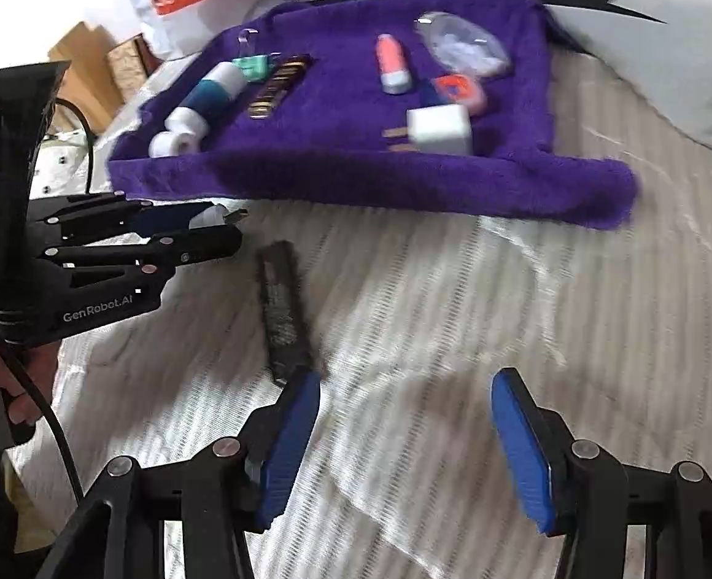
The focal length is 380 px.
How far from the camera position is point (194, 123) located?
0.839ft

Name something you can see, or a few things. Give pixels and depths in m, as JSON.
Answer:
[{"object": "striped bedspread", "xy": [613, 352], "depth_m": 0.131}]

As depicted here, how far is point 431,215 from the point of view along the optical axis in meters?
0.187

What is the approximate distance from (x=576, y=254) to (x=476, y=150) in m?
0.081

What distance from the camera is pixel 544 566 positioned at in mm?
104

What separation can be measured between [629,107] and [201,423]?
323 mm

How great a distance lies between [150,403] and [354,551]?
5.39 inches

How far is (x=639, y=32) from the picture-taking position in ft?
0.463

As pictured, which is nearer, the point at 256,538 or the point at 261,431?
the point at 261,431

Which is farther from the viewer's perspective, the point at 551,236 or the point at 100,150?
the point at 100,150

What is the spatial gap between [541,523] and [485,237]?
137 millimetres

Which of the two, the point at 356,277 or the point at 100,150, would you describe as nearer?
the point at 356,277

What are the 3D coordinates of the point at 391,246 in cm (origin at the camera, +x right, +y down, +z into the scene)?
(1.7, -2.1, 18.7)

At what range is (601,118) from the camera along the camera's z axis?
7.27 inches

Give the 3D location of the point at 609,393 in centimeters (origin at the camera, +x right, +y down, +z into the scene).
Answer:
(10.2, 4.4, 12.5)

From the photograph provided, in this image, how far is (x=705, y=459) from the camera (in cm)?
9.6

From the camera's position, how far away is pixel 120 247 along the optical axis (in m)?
0.157

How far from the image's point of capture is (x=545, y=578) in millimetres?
101
